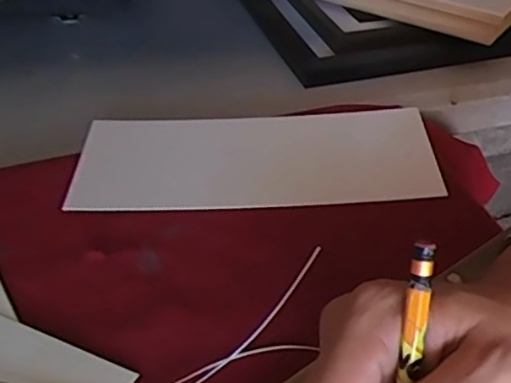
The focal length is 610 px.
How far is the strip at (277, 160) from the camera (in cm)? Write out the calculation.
Edge pixels: (76, 167), (434, 153)
True size ≈ 22.7 cm
Size in the image = √((434 − 76)² + (167 − 153)²) = 358 px
Distance = focal length × true size ÷ size in the image = 610 × 22.7 ÷ 358 = 38.7 cm
